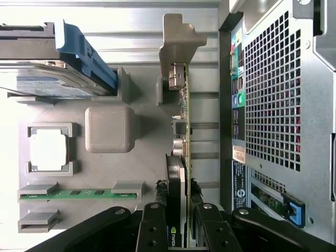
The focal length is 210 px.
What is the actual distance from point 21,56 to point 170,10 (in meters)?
0.21

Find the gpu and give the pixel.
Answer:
(184,120)

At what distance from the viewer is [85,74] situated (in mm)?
144

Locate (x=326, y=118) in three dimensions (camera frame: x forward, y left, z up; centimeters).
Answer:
(11.1, -8.7, 0.5)

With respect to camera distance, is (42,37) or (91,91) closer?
(42,37)

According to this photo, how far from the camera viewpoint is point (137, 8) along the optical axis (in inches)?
10.62

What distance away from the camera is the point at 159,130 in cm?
27.0

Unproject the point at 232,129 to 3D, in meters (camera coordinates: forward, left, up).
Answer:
(0.258, -0.082, -0.001)

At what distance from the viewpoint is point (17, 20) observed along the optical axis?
26.8 centimetres

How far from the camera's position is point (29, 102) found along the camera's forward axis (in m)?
0.24

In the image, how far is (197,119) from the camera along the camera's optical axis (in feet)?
0.90

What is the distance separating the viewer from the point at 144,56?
0.27 metres

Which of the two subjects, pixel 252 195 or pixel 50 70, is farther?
pixel 252 195

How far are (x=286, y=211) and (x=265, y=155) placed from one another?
0.165 ft

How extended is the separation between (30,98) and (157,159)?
0.531ft

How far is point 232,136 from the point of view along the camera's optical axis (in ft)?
0.85

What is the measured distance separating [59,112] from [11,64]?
0.15 metres

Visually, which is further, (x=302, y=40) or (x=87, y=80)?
(x=87, y=80)
